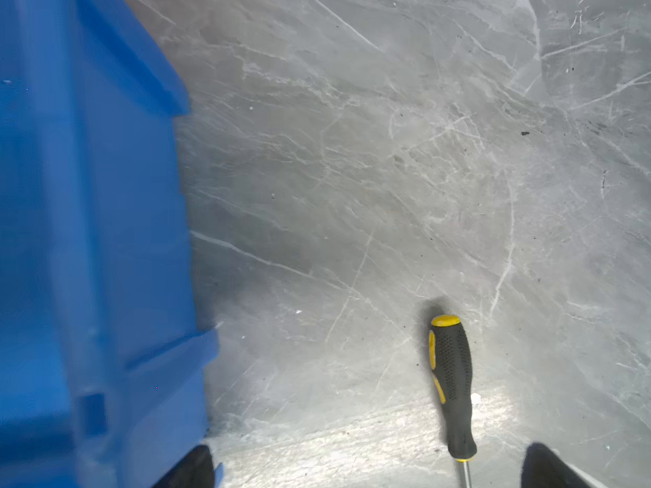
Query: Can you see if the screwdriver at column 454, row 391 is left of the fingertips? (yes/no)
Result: No
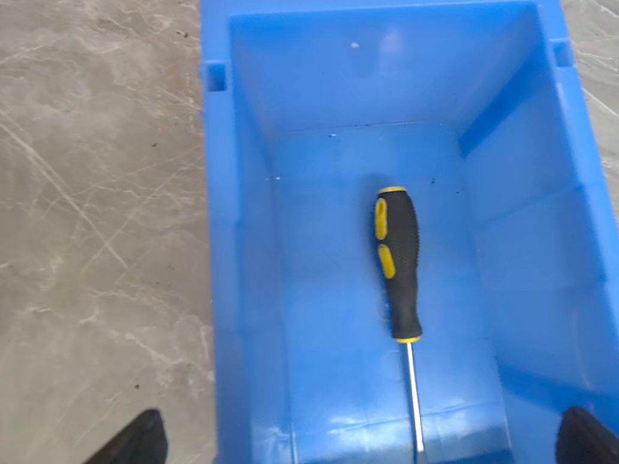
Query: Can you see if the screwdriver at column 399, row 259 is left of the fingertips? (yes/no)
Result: No
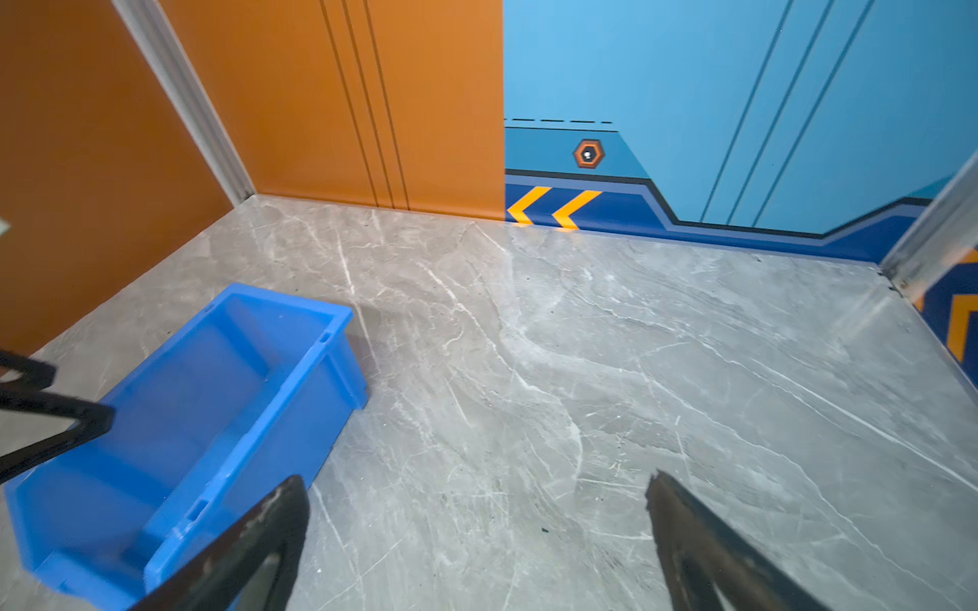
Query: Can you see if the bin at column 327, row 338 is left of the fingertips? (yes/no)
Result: Yes
